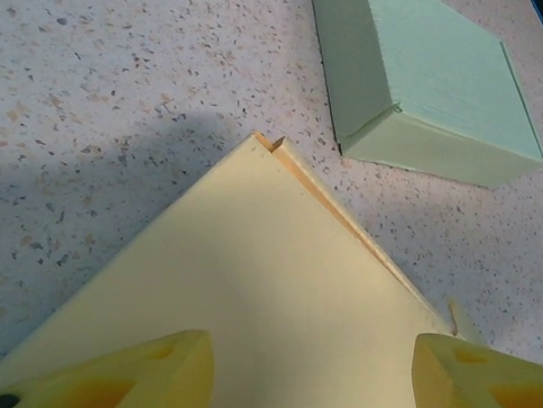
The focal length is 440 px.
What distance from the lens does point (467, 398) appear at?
0.205ft

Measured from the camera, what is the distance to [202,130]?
0.596 feet

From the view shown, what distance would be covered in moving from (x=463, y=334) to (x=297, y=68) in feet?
0.55

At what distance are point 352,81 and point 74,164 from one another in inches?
5.38

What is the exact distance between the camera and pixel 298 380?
0.12 meters

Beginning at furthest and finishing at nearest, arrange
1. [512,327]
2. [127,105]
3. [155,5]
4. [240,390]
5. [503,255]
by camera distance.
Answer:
[503,255] → [512,327] → [155,5] → [127,105] → [240,390]

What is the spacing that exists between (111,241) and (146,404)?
9.0cm

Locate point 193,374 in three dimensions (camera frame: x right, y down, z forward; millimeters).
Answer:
(-15, 32, 84)

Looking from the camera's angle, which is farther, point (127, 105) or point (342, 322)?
point (127, 105)

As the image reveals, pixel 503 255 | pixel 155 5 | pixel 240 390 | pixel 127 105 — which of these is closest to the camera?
pixel 240 390

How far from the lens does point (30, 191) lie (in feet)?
0.46

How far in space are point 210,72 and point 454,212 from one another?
0.563ft

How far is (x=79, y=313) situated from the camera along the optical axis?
0.10 meters

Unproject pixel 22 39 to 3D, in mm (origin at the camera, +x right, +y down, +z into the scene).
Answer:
(-84, -56, 153)

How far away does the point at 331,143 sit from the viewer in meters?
0.22

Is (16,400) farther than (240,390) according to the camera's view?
No

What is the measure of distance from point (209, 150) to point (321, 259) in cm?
7.3

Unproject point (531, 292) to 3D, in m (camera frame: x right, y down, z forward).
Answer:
(0.178, 0.061, 0.286)

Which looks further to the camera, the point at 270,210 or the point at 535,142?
the point at 535,142

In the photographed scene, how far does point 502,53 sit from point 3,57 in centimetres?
30.0

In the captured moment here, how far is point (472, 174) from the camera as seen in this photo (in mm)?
272

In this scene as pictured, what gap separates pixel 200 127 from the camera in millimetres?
182

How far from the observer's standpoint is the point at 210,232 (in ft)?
0.39
